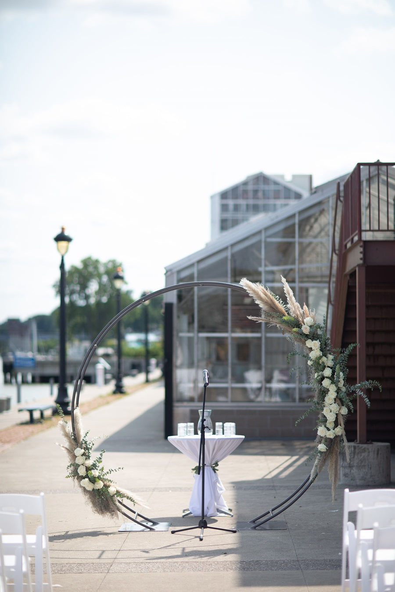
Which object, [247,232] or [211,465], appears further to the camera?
[247,232]

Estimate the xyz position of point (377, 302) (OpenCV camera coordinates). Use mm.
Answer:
(3030, 115, 11422)

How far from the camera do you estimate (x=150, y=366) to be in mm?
65688

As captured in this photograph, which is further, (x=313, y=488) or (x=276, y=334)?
(x=276, y=334)

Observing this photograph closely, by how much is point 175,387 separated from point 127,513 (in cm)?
610

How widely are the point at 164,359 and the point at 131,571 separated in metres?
8.71

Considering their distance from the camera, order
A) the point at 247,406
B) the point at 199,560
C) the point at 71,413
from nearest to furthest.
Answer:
the point at 199,560, the point at 71,413, the point at 247,406

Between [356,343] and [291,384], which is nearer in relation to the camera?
[356,343]

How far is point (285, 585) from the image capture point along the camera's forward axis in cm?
546

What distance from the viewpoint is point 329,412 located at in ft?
23.8

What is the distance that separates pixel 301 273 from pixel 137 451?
5002 mm

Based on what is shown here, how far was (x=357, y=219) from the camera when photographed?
9.30m

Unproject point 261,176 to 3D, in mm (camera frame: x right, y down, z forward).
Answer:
(5294, -9878, 56156)

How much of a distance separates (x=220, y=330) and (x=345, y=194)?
4.53 m

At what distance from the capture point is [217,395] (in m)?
14.1

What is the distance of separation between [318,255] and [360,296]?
198 inches

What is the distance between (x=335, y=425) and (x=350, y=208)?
13.4 feet

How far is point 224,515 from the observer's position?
7.92 metres

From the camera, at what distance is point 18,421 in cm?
1841

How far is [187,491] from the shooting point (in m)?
9.28

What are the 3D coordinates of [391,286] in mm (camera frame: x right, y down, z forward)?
(3243, -165, 11336)

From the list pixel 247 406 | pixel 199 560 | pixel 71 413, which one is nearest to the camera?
pixel 199 560

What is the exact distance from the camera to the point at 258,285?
24.7 feet
